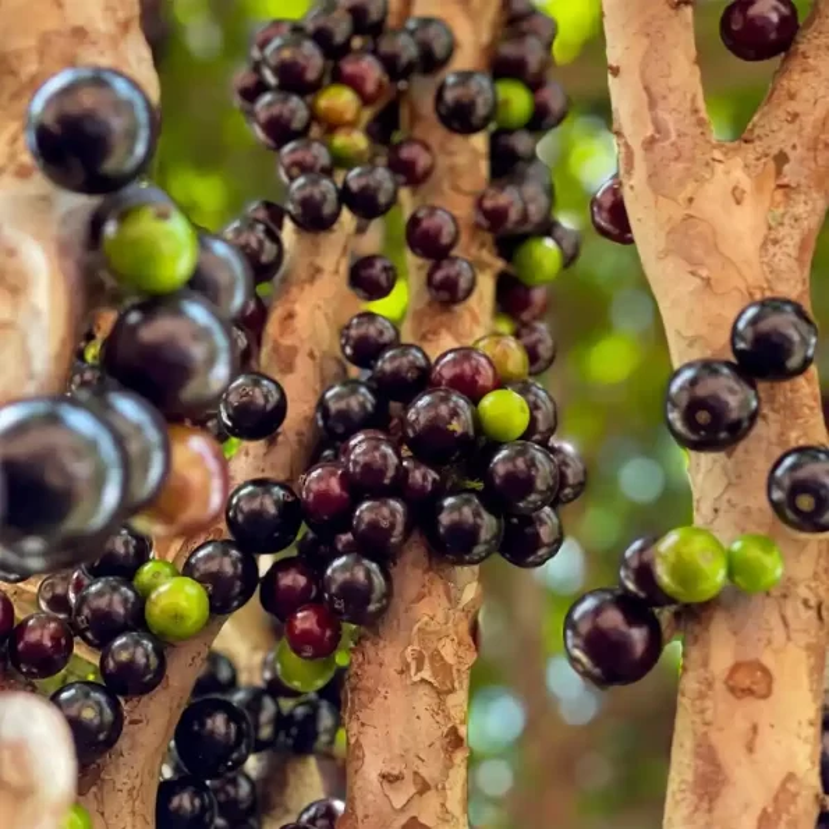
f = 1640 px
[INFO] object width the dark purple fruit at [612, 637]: 2.5 centimeters
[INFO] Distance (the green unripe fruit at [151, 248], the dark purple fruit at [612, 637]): 17.3 centimeters
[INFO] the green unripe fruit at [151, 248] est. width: 1.6 centimeters
